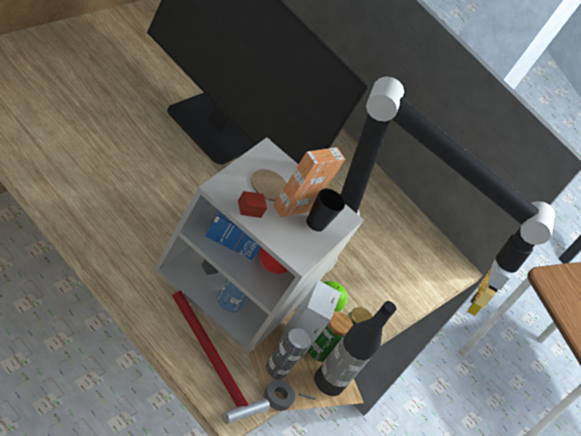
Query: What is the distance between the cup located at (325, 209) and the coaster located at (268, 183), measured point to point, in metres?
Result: 0.16 metres
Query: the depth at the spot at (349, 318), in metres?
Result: 2.61 metres
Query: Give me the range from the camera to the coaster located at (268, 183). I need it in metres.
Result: 2.52 metres
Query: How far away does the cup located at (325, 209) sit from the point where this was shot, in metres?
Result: 2.44 metres
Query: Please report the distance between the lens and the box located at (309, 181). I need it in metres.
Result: 2.41 metres
